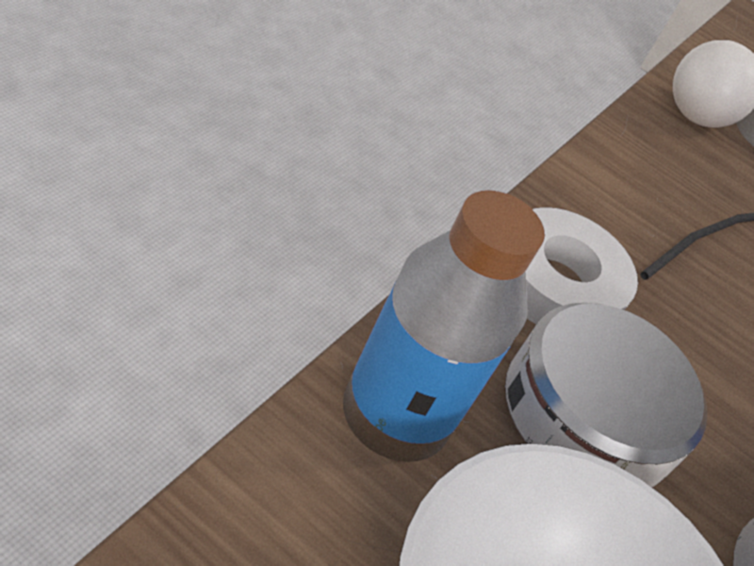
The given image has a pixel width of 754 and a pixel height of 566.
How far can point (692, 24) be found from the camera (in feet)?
7.471

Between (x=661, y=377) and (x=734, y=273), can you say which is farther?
(x=734, y=273)

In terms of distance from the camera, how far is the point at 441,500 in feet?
1.060

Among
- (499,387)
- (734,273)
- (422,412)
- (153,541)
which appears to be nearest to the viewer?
(153,541)

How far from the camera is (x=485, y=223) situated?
0.306 m

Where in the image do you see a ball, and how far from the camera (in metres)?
(715, 84), 0.585 metres

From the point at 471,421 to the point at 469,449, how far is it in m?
0.015

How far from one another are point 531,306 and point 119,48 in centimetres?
158.9

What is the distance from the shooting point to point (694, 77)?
59.3 cm

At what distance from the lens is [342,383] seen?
39.4 centimetres

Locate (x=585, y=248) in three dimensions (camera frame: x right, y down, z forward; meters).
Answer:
(0.109, -0.018, 0.476)

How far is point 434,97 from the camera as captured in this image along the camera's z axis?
205.2 centimetres

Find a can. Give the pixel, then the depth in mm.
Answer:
(607, 390), 389 mm

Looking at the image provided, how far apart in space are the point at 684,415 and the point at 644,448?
3.2cm

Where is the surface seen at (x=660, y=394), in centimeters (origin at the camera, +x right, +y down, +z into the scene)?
(12.3, 4.8, 39.6)

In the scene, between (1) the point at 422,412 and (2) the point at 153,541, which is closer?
(2) the point at 153,541

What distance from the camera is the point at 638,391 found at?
15.50 inches

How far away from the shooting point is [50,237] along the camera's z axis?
1478 millimetres

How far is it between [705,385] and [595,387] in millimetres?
103
